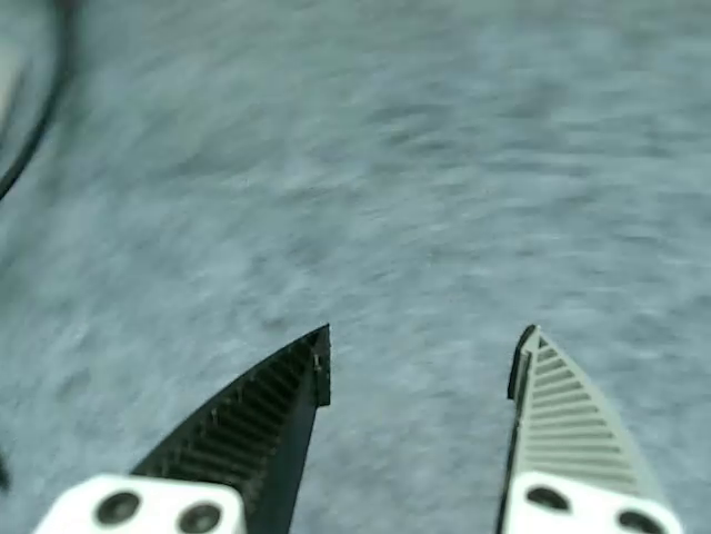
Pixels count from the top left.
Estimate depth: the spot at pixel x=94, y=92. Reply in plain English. Around 14.9 centimetres.
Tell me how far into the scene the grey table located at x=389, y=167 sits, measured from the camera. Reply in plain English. Estimated at 13.8 centimetres.
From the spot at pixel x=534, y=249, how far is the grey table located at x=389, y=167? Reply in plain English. Straight line: 4.5 centimetres.
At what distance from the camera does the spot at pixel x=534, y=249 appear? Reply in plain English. Maybe 13.5 centimetres.
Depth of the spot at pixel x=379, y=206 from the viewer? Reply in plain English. I'd estimate 14.0 centimetres.
